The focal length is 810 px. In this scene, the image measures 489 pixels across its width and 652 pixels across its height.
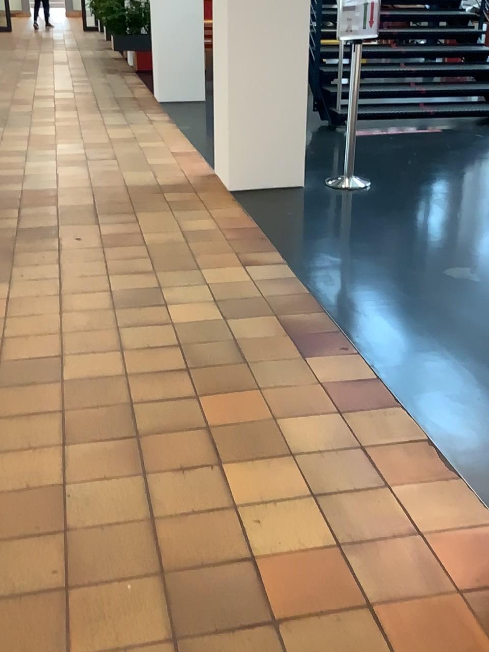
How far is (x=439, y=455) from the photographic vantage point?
2734 mm

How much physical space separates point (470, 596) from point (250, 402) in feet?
3.96

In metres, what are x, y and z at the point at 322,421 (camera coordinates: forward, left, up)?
(2.92, -0.28, -0.35)

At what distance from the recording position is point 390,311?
3890 mm

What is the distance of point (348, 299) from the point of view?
403 cm

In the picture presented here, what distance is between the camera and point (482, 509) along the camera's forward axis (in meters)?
2.44

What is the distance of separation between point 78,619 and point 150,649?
0.71 feet

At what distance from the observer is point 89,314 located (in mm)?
3834

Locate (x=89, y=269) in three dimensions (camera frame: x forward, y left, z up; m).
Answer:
(4.42, 0.84, 0.31)

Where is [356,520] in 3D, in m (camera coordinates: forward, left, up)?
(2.38, -0.33, -0.58)

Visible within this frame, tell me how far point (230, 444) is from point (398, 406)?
27.4 inches

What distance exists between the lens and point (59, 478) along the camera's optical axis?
8.49 ft

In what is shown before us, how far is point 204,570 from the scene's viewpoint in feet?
7.14

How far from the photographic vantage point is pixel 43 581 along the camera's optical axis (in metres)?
2.14

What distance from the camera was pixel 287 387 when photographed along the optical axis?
317 centimetres
